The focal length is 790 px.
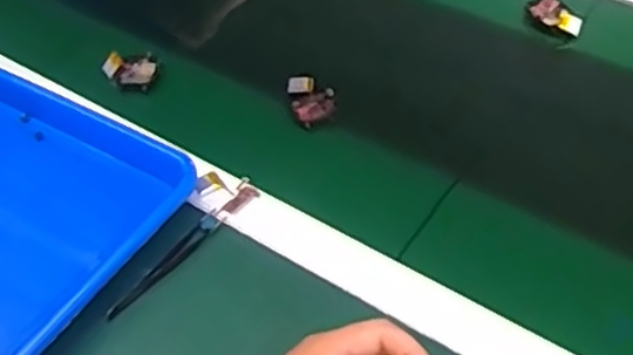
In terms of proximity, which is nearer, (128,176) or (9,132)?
(128,176)

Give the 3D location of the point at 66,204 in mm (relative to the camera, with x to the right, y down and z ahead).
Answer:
(-198, 21, 626)

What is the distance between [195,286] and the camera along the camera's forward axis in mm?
581

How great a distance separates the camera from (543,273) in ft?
1.92

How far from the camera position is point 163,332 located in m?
0.56

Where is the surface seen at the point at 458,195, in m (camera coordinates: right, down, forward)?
(0.112, 0.013, 0.630)

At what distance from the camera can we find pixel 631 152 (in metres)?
1.21

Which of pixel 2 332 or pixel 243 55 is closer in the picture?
pixel 2 332

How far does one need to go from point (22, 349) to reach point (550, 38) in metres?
0.54

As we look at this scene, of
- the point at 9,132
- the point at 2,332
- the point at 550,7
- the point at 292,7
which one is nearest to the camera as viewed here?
the point at 2,332

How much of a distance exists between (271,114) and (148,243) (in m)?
0.18

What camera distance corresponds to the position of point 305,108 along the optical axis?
0.69 metres

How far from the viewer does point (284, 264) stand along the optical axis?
0.58 metres

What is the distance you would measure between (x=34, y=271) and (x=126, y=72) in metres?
0.22

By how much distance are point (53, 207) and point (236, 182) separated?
0.15 meters

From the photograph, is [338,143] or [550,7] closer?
[338,143]

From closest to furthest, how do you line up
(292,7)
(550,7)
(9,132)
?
1. (9,132)
2. (550,7)
3. (292,7)

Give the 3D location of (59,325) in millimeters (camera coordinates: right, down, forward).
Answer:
(-172, 98, 532)

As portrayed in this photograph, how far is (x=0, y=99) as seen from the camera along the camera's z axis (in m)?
0.71

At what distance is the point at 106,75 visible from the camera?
738mm

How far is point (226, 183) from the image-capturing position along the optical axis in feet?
2.11

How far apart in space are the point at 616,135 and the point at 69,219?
2.920 ft

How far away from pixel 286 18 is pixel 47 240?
81.1 centimetres
